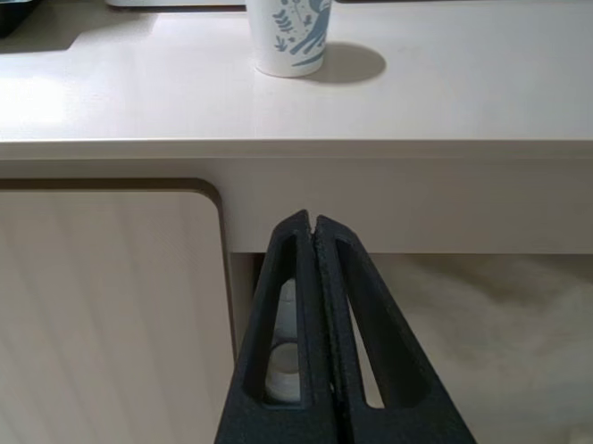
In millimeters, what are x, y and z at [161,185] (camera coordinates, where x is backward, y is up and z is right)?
(-389, 25, -92)

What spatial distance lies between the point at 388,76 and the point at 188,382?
0.318 m

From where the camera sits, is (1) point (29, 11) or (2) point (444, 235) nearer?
(2) point (444, 235)

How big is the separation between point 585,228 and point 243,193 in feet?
0.807

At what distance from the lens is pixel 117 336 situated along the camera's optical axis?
48.4 cm

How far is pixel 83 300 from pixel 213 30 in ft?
0.833

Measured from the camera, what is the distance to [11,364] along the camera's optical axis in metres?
0.509

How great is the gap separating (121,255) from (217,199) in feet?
0.294

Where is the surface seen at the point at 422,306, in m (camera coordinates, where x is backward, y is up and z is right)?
(-0.683, -0.099, 0.148)

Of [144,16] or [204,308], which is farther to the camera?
[144,16]

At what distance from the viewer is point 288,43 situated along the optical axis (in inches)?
16.44

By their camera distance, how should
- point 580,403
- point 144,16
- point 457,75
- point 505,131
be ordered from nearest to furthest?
point 505,131 < point 457,75 < point 144,16 < point 580,403

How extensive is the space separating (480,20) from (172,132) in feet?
0.999

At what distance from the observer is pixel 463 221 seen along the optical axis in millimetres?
421

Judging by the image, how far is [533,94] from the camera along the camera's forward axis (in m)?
0.420

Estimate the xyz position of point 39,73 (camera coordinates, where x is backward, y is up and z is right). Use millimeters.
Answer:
(-445, 115, -199)

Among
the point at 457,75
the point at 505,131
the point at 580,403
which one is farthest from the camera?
the point at 580,403

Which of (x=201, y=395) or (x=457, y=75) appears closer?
(x=457, y=75)

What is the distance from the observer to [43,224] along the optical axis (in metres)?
0.405

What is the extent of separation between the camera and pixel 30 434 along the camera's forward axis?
58.9cm

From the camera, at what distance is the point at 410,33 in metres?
0.500

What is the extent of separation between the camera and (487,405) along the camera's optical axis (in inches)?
27.37

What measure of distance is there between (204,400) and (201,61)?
0.311 m
